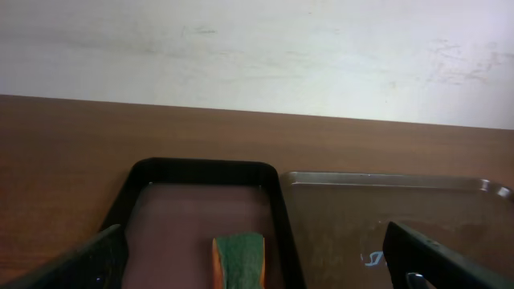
**Question:** Determine the axial distance between the fingertips and the wet small tray at [343, 205].
(a) 13 cm
(b) 70 cm
(c) 22 cm
(d) 39 cm
**Answer:** c

**Question:** Determine if the end effector, advanced 20 cm along its pointing direction, would still be short of the sponge at [238, 249].
(a) No
(b) Yes
**Answer:** a

**Question:** What's the left-right separation from the fingertips to the sponge at [238, 249]? Answer in cm.
**Answer:** 2 cm left

**Question:** Looking at this frame, should the TCP go left to align with the wet small tray at [343, 205]?
(a) No
(b) Yes
**Answer:** a

